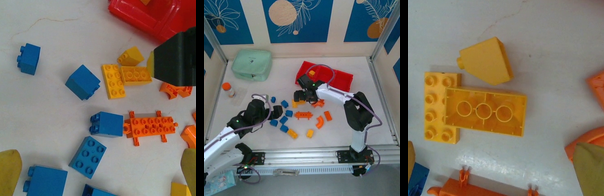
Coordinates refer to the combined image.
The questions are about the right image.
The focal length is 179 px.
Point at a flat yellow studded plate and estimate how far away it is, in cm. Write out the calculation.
Pixel: (438, 114)
Edge pixels: (441, 142), (443, 72)
Size in the image = sqrt((443 - 441)^2 + (142 - 72)^2) = 70 px
Physical size: about 6.3 cm
Distance from the camera = focal length * physical size / size in the image = 179 * 6.3 / 70 = 16.1 cm
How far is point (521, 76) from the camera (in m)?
0.151
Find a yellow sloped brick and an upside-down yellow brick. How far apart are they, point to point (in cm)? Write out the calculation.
Yellow sloped brick: pixel (485, 60), depth: about 12.4 cm
Upside-down yellow brick: pixel (485, 112), depth: about 14.0 cm
Offset across the image: about 3.8 cm
Depth offset = 14.0 - 12.4 = 1.6 cm
Straight-line distance = sqrt(offset across the image^2 + depth offset^2) = sqrt(3.8^2 + 1.6^2) = 4.1 cm
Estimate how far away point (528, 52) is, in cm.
14.7
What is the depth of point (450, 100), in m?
0.147
